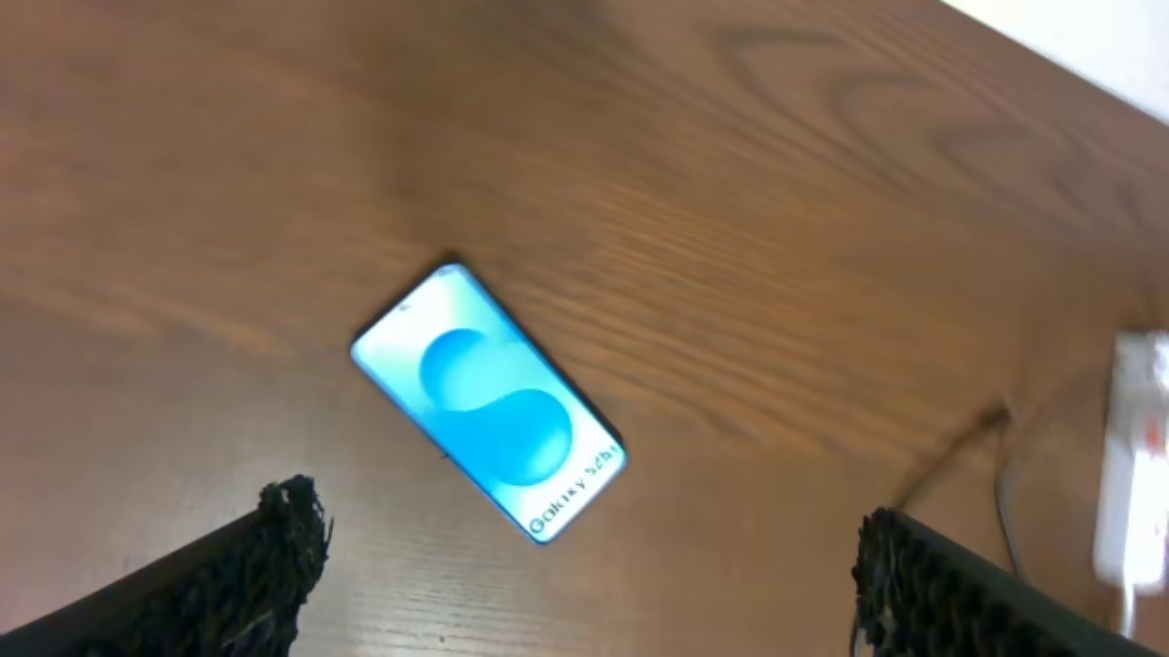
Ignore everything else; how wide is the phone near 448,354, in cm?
about 7.5 centimeters
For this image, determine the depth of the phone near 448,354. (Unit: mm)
about 322 millimeters
